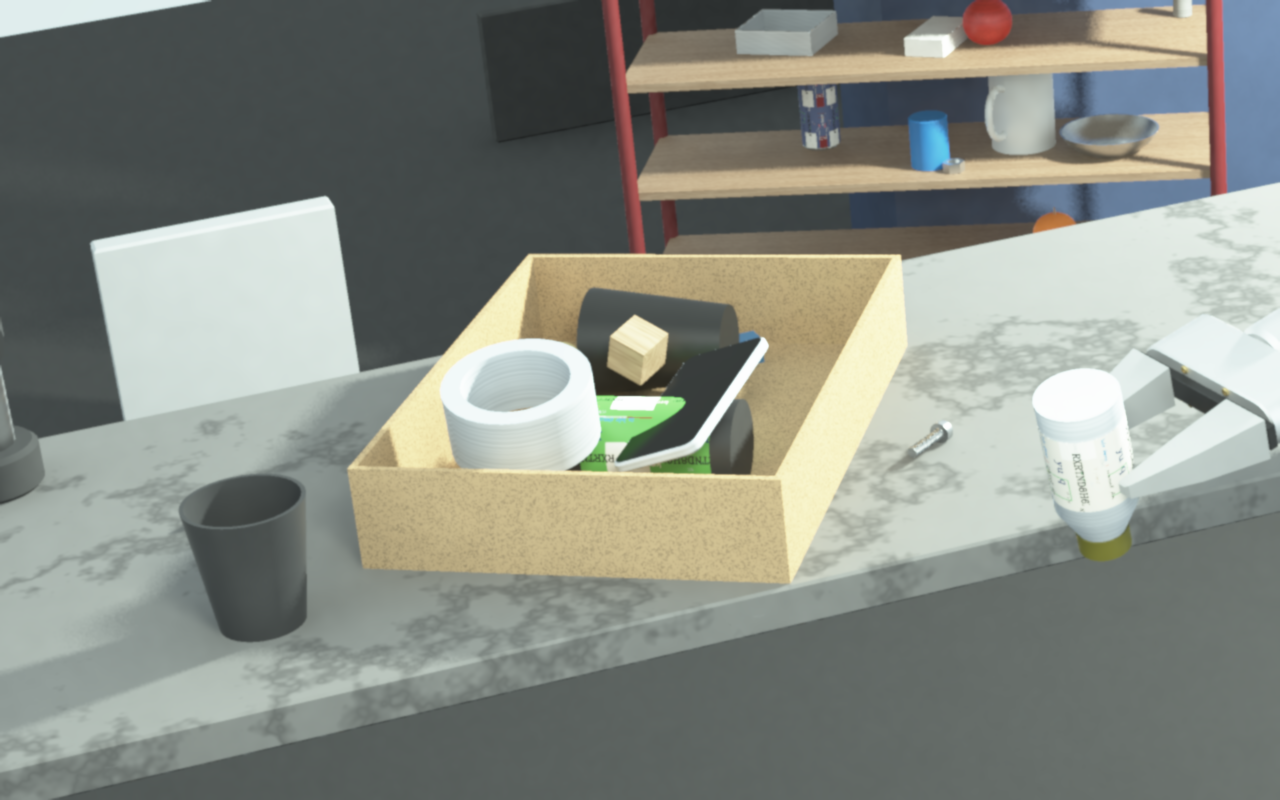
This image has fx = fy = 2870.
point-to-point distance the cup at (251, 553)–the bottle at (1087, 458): 57 cm
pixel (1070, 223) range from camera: 391 cm
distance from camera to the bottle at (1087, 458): 155 cm
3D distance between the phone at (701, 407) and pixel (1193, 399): 44 cm
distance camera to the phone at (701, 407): 197 cm
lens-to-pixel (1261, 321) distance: 163 cm
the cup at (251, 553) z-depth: 184 cm
